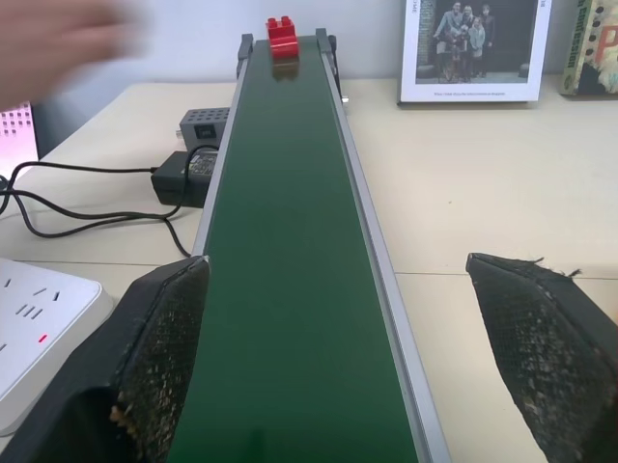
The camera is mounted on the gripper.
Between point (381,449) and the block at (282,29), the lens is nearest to point (381,449).
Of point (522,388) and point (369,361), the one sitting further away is point (369,361).
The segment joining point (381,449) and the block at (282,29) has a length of 20.1 inches.
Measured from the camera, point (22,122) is 30.5 inches away.
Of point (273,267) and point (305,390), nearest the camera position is point (305,390).
